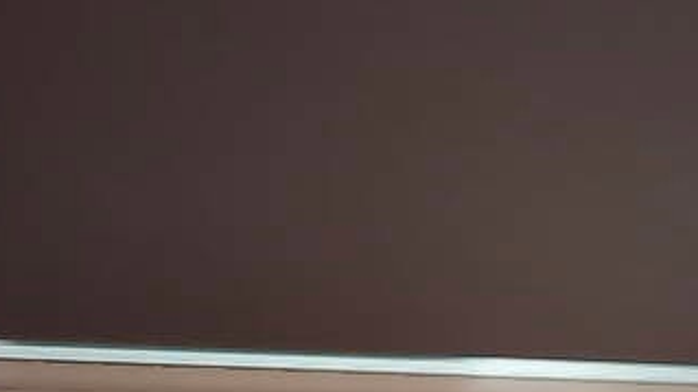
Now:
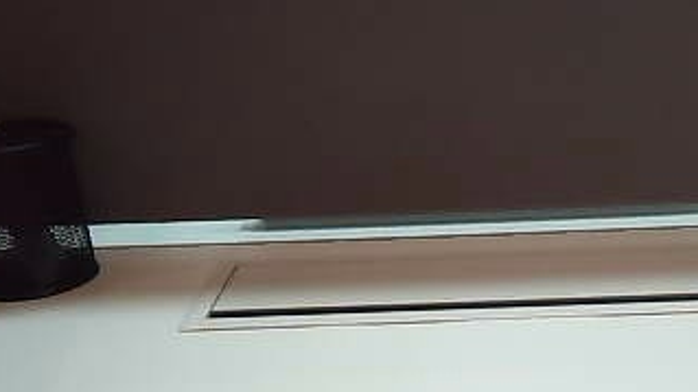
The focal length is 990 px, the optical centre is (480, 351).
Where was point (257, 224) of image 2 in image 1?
[5, 342]
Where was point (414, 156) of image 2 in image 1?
[176, 295]
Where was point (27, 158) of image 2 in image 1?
out of view
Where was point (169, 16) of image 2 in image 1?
out of view
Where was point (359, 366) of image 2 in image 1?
out of view
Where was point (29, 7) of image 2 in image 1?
out of view
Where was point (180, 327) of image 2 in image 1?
out of view
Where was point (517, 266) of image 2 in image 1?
out of view
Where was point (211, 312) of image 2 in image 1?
out of view
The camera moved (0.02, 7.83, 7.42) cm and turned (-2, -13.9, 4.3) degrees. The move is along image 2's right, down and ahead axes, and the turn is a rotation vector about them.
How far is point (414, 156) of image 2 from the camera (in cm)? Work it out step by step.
Match in image 1: (176, 295)
Lens distortion: small
Without the rotation = (176, 295) rotated by (2, 13.9, -4.3) degrees = (420, 277)
Shift in y = 277 − 156 = 121 px
Pixels from centre = 277 − 351 = -74 px
Depth = (focal length × move down − pixels from centre × move ahead) / shift = (990 × 7.83 − (-74) × 7.42) / 121 = (7751.7 − (-549.08)) / 121 = 8300.78 / 121 = 68.6 cm
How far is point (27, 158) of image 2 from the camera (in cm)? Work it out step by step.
Match in image 1: out of view, so can't triangulate
Depth by eye ≈ 61.9 cm
